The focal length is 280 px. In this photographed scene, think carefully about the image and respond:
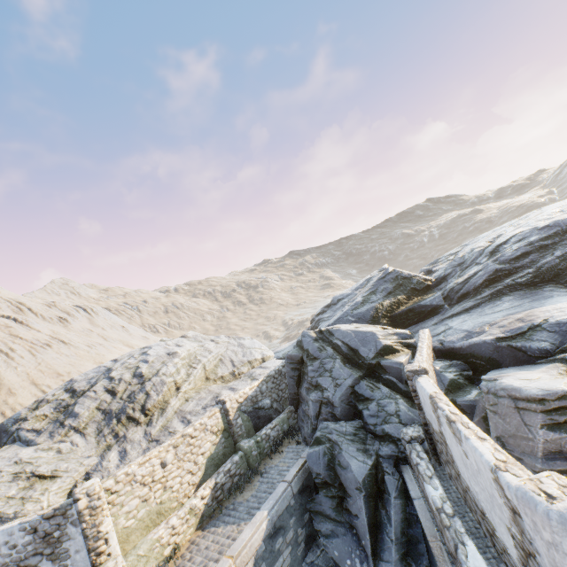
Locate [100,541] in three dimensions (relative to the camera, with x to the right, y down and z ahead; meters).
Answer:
(-5.49, 7.74, 8.50)

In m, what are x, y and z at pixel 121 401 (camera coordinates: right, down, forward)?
(-9.60, 7.02, 16.83)

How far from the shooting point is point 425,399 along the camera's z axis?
846cm

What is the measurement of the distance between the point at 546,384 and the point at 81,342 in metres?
62.9

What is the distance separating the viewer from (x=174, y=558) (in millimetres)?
9133

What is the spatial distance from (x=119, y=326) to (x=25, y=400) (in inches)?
1684

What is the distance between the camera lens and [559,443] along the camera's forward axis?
723 centimetres

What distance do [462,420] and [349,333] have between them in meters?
8.09

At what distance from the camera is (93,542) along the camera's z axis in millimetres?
8398

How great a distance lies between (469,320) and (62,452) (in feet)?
68.7

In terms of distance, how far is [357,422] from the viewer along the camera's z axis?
11578 mm

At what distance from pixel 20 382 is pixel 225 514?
129 feet

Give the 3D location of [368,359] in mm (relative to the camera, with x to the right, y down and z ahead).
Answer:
(3863, 3459, 12945)

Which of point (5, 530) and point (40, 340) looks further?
point (40, 340)

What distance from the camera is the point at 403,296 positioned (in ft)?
62.9

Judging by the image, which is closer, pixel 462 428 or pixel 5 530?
pixel 462 428

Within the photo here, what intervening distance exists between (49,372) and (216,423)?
39335 mm

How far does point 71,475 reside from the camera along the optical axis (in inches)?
487

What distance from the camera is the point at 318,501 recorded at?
10.9 meters

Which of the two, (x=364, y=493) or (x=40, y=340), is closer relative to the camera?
(x=364, y=493)

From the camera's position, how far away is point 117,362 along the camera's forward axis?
21766mm

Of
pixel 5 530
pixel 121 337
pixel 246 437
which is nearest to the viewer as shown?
pixel 5 530

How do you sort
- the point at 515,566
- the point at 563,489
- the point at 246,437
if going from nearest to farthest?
the point at 563,489, the point at 515,566, the point at 246,437
